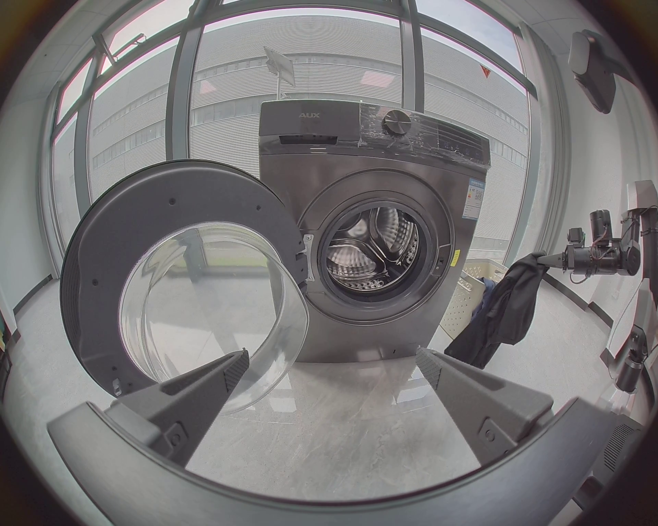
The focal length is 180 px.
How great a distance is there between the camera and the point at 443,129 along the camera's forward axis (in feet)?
1.02

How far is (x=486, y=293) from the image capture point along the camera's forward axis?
1.816 ft

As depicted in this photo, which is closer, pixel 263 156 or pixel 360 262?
pixel 263 156

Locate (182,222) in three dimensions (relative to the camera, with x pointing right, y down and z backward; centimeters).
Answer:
(-17.9, -4.9, -17.7)

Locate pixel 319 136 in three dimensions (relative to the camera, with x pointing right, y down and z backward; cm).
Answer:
(-1.9, -26.3, -32.1)

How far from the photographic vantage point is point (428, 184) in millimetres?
374

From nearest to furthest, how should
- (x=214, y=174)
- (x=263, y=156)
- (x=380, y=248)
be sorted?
(x=214, y=174)
(x=263, y=156)
(x=380, y=248)

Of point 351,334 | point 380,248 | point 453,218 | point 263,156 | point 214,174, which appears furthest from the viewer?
point 380,248

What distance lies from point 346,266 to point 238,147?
3.348 feet

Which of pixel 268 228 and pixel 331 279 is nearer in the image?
pixel 268 228

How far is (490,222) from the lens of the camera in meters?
1.28

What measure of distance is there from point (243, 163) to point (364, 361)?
1.30m

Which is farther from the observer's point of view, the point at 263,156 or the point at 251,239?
the point at 263,156

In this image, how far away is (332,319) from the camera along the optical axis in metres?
0.54

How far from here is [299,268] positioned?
39.2 centimetres

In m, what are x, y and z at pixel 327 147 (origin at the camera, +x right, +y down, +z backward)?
(-0.003, -0.242, -0.332)

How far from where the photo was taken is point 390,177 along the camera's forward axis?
0.37 metres

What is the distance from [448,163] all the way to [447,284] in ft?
1.19

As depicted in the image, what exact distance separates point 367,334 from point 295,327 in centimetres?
35.9

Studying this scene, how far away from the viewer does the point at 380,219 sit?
71.2cm

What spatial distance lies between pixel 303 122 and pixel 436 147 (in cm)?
30.0

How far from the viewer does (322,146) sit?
332 millimetres
